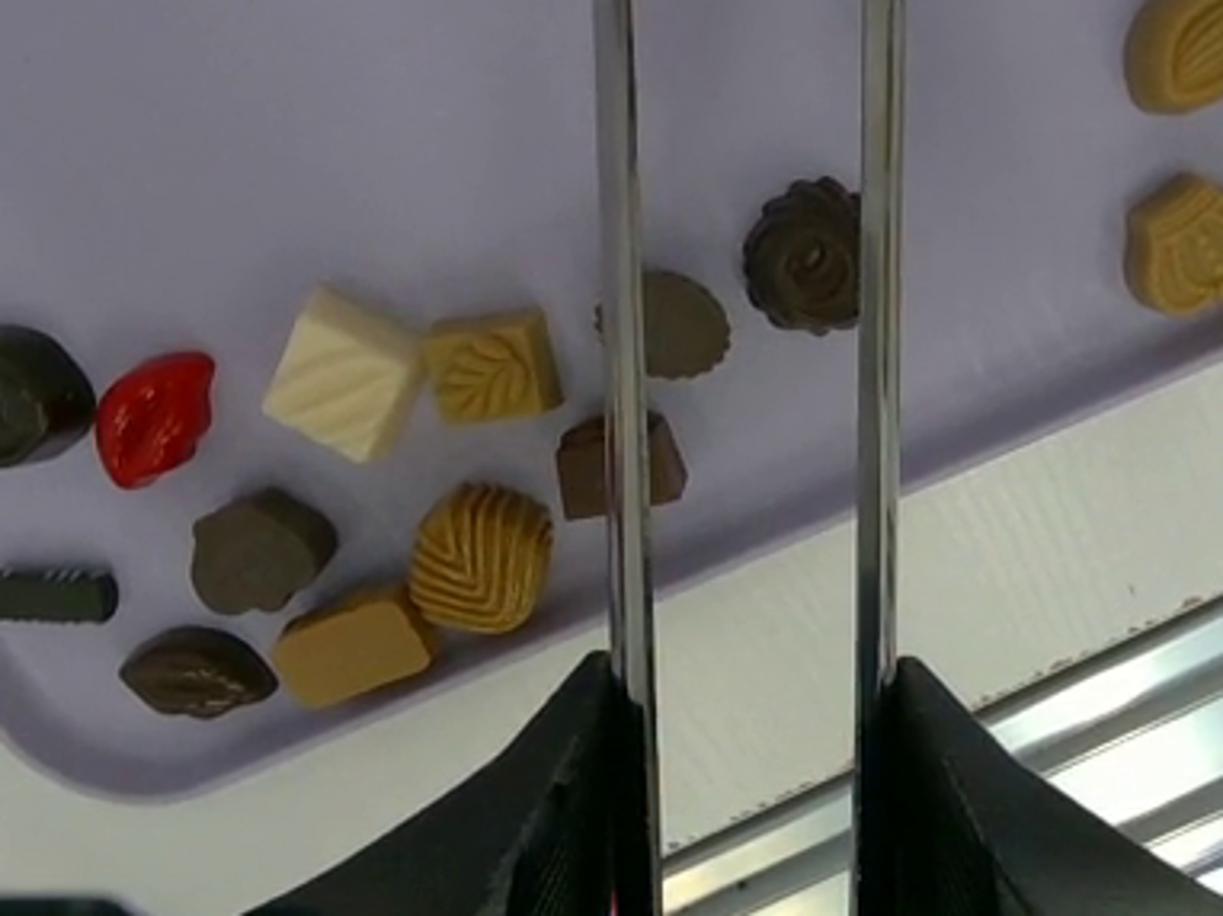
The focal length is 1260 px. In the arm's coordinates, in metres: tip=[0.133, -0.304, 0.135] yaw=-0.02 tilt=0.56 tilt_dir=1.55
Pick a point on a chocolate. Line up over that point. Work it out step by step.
Chocolate: at (801, 267)
Going straight down, the gripper lands at: (756, 453)
Error right in the image ≈ 0.009 m
Error up in the image ≈ 0.040 m
Image right, in the arm's axes = (cos(yaw), sin(yaw)) = (cos(-0.02), sin(-0.02)) = (1.000, -0.020)
Image up, in the arm's axes = (-sin(yaw), cos(yaw)) = (0.020, 1.000)
Move = error right · image right + error up · image up = 0.009 · (1.000, -0.020) + 0.040 · (0.020, 1.000) = (0.010, 0.040) m
Target = tip + move = (0.133, -0.304) + (0.010, 0.040) = (0.143, -0.264) m
Distance to move = √(0.010² + 0.040²) = 0.041 m
Lined up before the move (within 0.02 m)? 0.041 ≥ 0.02, so no
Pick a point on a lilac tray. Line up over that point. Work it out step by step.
Lilac tray: at (148, 56)
Going straight down, the gripper lands at: (756, 453)
Error right in the image ≈ -0.115 m
Error up in the image ≈ 0.077 m
Image right, in the arm's axes = (cos(yaw), sin(yaw)) = (cos(-0.02), sin(-0.02)) = (1.000, -0.020)
Image up, in the arm's axes = (-sin(yaw), cos(yaw)) = (0.020, 1.000)
Move = error right · image right + error up · image up = -0.115 · (1.000, -0.020) + 0.077 · (0.020, 1.000) = (-0.113, 0.079) m
Target = tip + move = (0.133, -0.304) + (-0.113, 0.079) = (0.020, -0.225) m
Distance to move = √((-0.113)² + 0.079²) = 0.138 m
Lined up before the move (within 0.02 m)? 0.138 ≥ 0.02, so no
